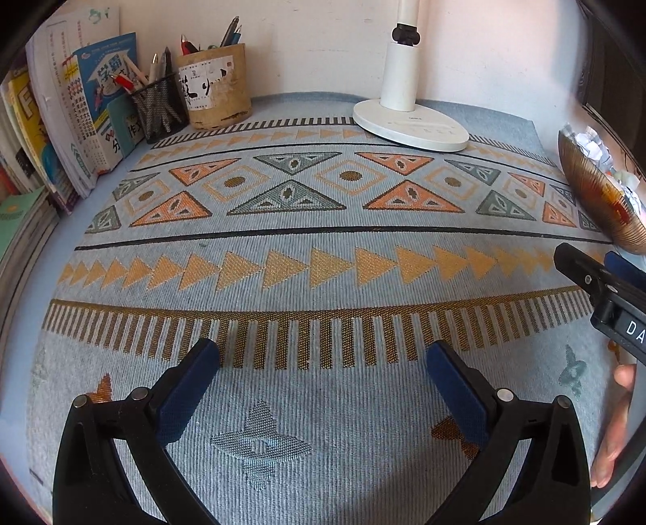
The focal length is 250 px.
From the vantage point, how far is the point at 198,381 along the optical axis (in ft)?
0.276

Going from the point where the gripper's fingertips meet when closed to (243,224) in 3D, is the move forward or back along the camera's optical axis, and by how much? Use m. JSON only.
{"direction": "forward", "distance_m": 0.035}

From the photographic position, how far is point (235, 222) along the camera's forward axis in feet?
0.549

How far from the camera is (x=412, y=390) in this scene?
0.101 m

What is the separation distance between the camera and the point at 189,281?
13.7cm

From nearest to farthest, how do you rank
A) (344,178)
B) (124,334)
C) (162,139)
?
(124,334) → (344,178) → (162,139)

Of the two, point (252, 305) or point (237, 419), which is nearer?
point (237, 419)

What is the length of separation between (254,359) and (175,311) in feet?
0.189

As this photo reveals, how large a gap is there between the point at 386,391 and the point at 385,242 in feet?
0.297

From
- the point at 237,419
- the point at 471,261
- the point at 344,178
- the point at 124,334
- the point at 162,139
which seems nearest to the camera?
the point at 237,419

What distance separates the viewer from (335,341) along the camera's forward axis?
117 millimetres

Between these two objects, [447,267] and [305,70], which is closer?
[447,267]

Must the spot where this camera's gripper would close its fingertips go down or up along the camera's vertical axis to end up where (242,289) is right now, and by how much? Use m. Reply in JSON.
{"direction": "up", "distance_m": 0.024}

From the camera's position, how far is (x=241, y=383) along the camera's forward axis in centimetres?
10.4

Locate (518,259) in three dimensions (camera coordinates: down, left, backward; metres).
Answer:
(-0.008, -0.153, -0.147)

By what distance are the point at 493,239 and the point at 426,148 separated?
13.0cm

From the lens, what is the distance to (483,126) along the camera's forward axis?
317mm

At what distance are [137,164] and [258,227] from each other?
0.793ft

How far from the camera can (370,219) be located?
0.168m

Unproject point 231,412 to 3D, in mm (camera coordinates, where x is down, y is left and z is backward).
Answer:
(65, 41, -95)

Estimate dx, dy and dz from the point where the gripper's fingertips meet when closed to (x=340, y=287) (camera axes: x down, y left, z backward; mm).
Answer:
(-25, -11, -5)

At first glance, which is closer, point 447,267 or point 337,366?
point 337,366

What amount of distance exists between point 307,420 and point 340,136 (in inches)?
10.48

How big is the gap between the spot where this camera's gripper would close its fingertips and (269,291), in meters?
0.036

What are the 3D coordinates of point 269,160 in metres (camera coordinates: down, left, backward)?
(-0.104, 0.049, -0.218)

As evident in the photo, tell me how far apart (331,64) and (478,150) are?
251 mm

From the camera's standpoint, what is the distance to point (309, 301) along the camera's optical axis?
131 mm
